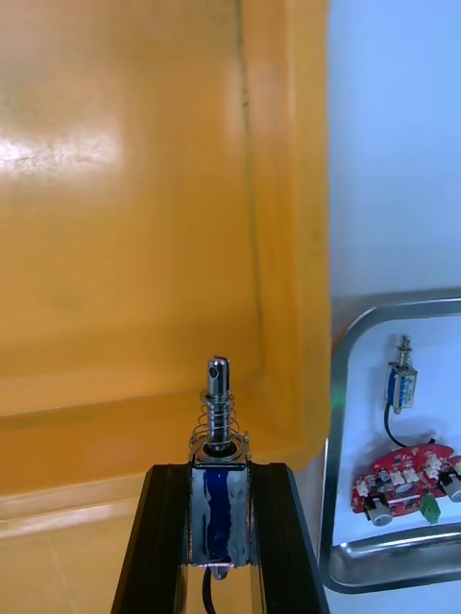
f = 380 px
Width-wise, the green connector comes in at 1.4 centimetres.
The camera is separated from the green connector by 30.8 centimetres.
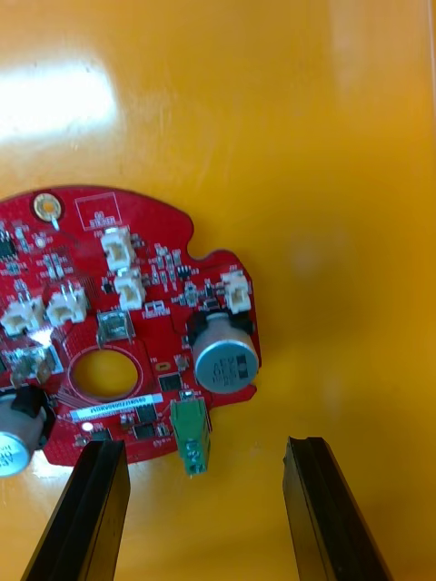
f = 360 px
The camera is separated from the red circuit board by 8.8 centimetres.
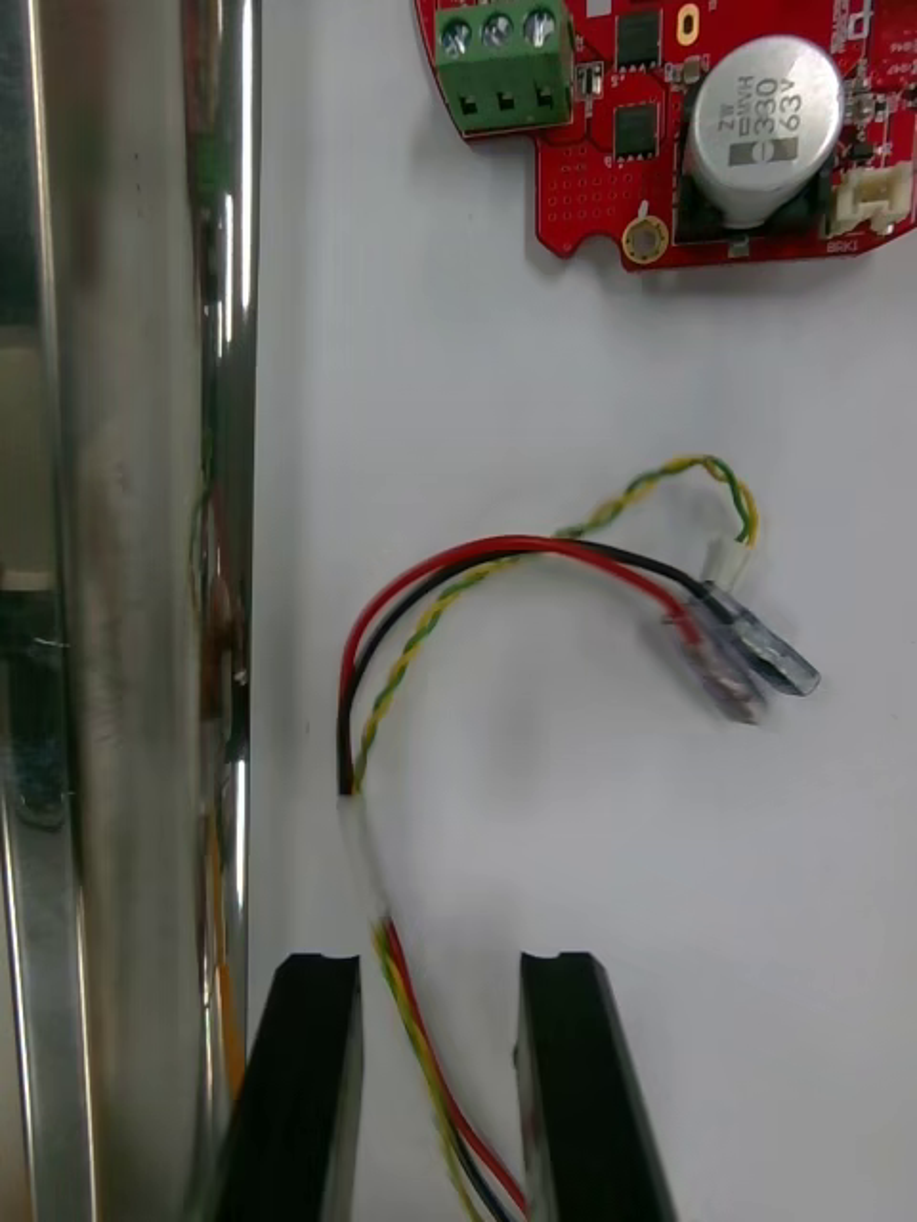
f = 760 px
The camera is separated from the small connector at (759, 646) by 11.6 centimetres.
